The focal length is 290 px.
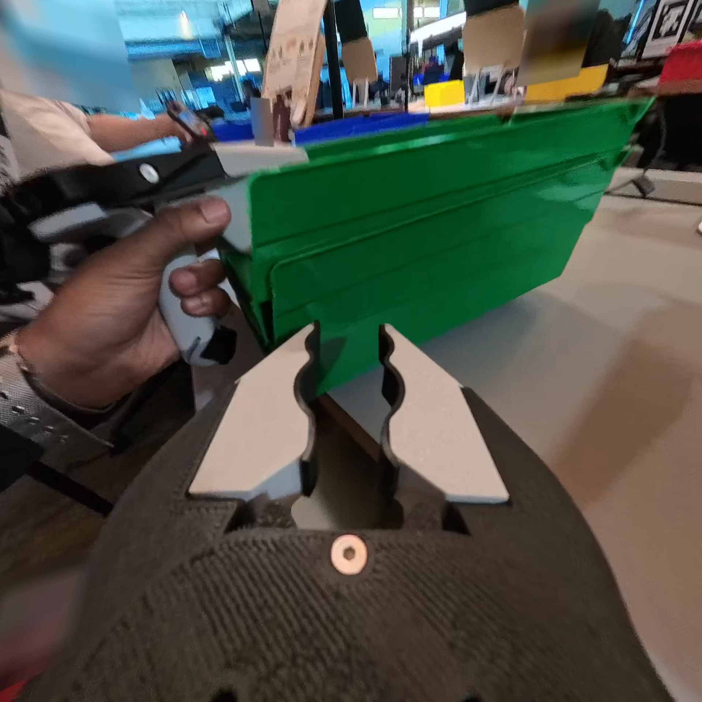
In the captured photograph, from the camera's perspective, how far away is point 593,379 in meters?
0.218

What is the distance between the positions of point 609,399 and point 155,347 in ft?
1.010

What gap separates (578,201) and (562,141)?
0.205 feet

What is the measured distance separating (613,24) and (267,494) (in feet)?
9.316

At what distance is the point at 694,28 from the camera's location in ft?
7.212

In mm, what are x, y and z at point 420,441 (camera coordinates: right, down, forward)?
(18, 23, 75)

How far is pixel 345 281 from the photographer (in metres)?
0.156

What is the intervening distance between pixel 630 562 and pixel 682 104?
6.500 feet

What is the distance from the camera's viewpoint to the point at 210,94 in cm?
480.4

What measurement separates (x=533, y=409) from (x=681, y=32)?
2876 mm

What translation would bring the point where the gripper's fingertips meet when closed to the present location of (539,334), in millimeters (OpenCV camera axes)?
(167, 0, 107)

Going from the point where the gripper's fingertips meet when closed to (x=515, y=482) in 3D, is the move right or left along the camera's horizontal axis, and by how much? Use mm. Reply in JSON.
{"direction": "right", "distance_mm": 37}

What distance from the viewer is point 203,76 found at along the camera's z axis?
4786mm

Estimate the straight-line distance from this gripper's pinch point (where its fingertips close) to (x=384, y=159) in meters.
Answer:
0.074

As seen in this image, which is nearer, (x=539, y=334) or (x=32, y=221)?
(x=32, y=221)

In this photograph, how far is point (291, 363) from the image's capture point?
102 mm

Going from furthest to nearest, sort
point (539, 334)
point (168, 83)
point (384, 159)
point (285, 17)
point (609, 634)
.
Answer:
point (168, 83), point (285, 17), point (539, 334), point (384, 159), point (609, 634)

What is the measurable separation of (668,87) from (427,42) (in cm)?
121.1

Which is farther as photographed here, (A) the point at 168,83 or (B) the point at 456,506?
(A) the point at 168,83

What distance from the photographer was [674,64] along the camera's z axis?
1.129m

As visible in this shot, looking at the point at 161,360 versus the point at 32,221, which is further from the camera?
the point at 161,360

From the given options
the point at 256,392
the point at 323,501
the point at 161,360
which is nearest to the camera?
the point at 256,392

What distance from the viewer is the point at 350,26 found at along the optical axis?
2.015 metres

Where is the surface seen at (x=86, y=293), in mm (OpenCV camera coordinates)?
(-136, -30, 151)

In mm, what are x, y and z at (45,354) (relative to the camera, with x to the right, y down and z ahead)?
(-154, 2, 148)

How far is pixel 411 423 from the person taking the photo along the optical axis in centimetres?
8.0

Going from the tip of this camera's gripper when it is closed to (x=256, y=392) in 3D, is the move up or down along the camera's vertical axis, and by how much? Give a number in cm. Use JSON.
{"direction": "down", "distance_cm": 2.7}
